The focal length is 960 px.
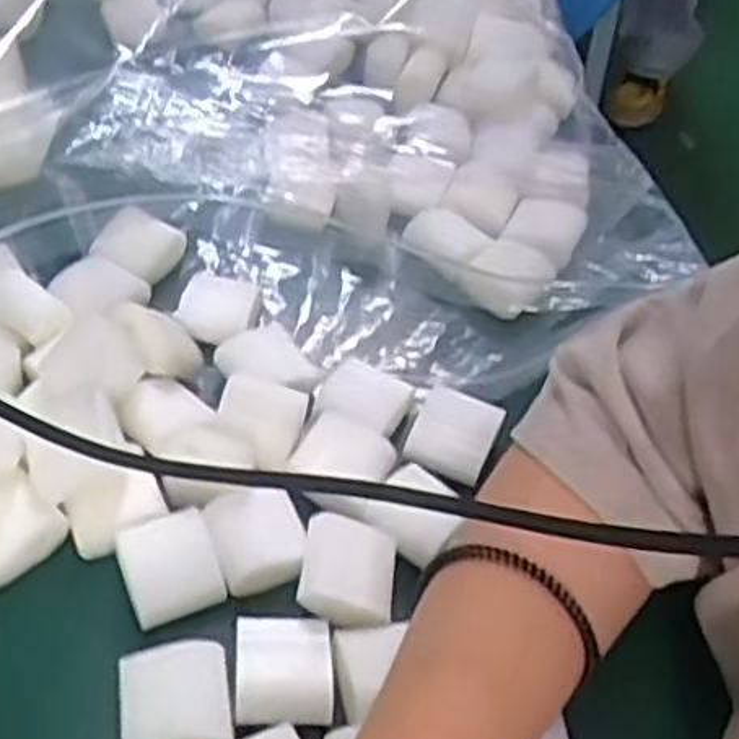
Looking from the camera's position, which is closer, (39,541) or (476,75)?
(39,541)

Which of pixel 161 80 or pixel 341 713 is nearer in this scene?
pixel 341 713

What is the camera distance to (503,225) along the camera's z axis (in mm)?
500

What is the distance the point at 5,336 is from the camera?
0.403m

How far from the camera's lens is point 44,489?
0.363 meters

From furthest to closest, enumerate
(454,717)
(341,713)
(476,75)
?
1. (476,75)
2. (341,713)
3. (454,717)

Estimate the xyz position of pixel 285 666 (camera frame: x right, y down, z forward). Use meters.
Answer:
(-0.029, 0.099, 0.329)

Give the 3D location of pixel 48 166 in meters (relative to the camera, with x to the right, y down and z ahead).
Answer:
(-0.169, -0.107, 0.490)

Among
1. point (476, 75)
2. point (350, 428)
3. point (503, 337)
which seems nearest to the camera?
point (350, 428)

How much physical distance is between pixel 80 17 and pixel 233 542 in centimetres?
38.7

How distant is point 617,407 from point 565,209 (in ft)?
0.637

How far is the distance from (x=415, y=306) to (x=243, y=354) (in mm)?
107

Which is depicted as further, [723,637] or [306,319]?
[306,319]

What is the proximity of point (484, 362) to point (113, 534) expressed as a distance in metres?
0.187

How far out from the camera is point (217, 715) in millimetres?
323

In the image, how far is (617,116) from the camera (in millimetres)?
1783

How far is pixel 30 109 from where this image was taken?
49.6 centimetres

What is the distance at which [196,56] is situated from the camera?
51.2cm

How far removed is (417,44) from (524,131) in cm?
8.6

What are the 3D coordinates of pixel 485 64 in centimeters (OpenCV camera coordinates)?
(6.7, -17.8, 55.9)

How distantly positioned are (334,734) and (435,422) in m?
0.141

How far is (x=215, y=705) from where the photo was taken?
32.5 cm

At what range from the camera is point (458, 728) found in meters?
0.269
